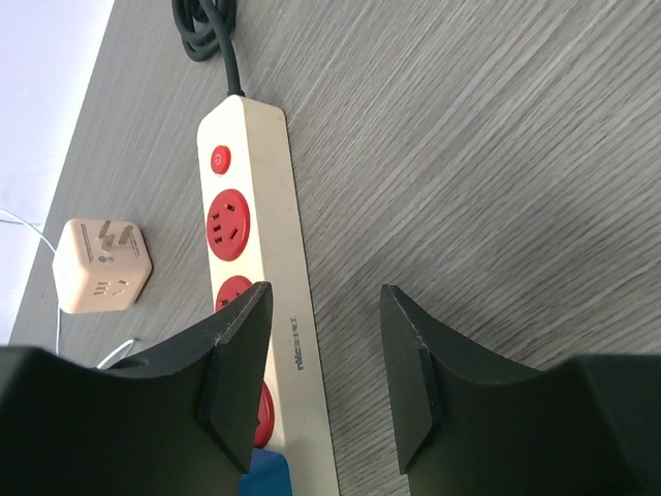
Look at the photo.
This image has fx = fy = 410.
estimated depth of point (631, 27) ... 11.8 cm.
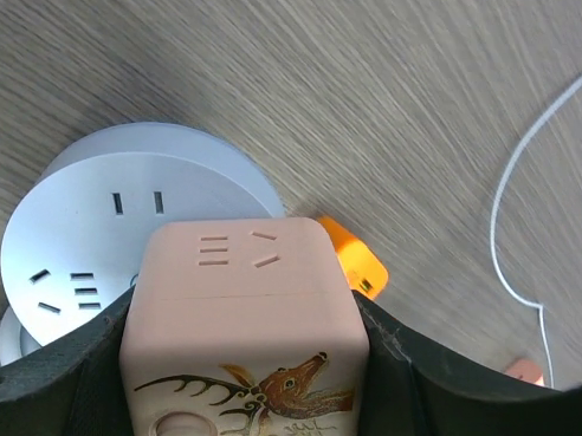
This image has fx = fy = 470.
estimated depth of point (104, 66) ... 17.8 cm.
